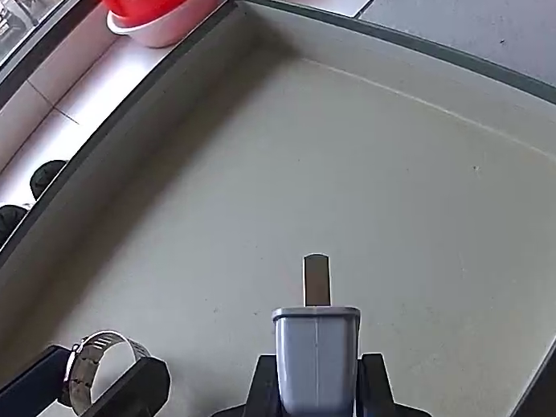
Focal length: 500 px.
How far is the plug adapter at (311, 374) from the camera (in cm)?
9.4
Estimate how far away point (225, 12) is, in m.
0.222
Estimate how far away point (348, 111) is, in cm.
21.3
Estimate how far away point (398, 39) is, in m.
0.187
